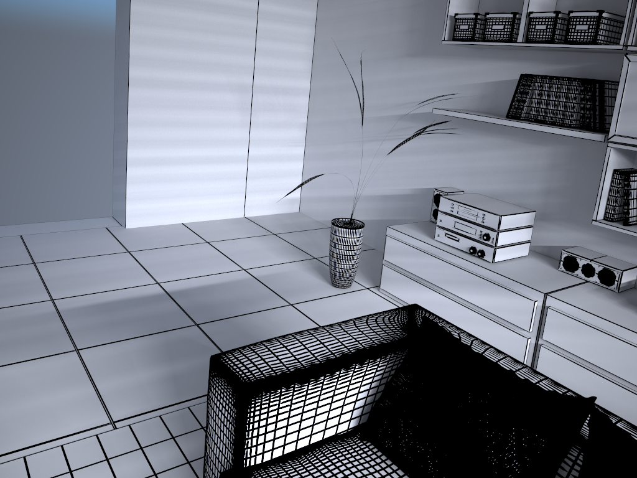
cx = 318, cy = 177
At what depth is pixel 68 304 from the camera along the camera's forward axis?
9.98ft

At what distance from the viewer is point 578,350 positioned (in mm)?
2489

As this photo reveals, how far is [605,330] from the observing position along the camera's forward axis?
2.41 m

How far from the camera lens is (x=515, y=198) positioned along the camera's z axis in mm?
3384

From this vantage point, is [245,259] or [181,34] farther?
[181,34]

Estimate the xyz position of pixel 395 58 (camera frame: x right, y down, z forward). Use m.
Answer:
(0.59, -0.91, 4.18)

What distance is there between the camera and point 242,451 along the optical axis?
5.01 ft

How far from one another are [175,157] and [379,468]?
3.36 metres

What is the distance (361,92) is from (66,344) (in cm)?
288

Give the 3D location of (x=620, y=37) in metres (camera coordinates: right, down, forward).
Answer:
(1.53, -0.71, 2.78)

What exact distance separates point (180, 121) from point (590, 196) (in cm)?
304

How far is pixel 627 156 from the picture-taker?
8.98ft

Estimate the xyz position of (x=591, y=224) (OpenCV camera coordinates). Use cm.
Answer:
(149, 25, 300)

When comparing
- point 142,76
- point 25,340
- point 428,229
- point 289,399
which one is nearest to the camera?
point 289,399

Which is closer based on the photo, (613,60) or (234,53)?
(613,60)

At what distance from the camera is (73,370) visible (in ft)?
7.98

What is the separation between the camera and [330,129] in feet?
16.1

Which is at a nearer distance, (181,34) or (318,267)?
(318,267)

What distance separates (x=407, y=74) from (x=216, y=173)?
1.83 m

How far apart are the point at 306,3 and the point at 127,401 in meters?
3.68

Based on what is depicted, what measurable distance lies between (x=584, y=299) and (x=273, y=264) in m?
2.06

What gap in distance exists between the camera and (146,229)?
14.5 ft

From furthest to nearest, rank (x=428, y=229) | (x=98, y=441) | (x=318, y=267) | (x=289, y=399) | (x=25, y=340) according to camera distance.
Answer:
1. (x=318, y=267)
2. (x=428, y=229)
3. (x=25, y=340)
4. (x=98, y=441)
5. (x=289, y=399)
